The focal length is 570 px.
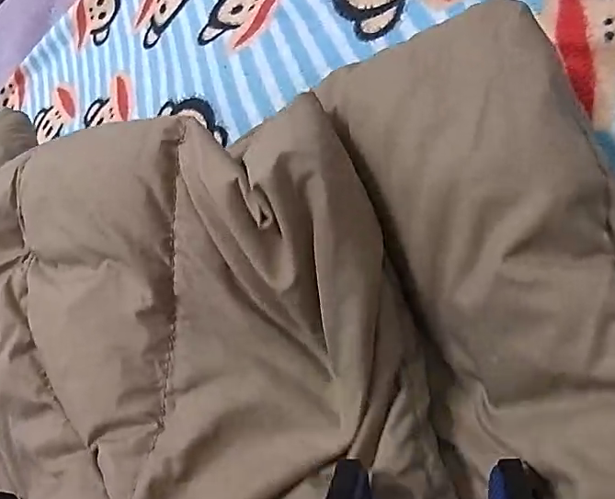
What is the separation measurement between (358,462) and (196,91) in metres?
0.227

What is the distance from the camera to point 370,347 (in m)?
0.111

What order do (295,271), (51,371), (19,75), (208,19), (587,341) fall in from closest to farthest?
(587,341) → (295,271) → (51,371) → (208,19) → (19,75)

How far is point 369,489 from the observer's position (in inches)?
3.77

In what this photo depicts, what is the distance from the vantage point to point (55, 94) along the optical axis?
0.456 meters

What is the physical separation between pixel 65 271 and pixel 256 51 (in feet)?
0.472

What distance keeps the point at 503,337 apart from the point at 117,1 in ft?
1.428

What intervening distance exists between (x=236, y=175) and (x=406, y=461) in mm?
71

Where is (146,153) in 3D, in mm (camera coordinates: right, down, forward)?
(-43, -26, 146)

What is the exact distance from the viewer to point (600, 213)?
10.0 cm

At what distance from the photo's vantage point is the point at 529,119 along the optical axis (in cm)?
10.7

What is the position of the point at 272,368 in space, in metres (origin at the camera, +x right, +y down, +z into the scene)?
(-0.008, 0.025, 0.119)

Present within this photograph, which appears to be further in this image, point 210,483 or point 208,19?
point 208,19

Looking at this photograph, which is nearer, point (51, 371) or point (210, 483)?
point (210, 483)

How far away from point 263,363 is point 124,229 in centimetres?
5.4

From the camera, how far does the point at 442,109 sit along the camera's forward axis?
11.8 centimetres

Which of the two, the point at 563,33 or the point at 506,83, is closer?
the point at 506,83

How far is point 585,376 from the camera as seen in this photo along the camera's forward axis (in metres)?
0.094

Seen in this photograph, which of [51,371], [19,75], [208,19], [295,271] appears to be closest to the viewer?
[295,271]

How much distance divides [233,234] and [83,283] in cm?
5.4

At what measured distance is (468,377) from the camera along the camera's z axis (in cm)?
11.2

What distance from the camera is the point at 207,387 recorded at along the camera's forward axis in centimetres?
12.2

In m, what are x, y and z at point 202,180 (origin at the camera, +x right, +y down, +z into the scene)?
(-0.025, -0.016, 0.131)
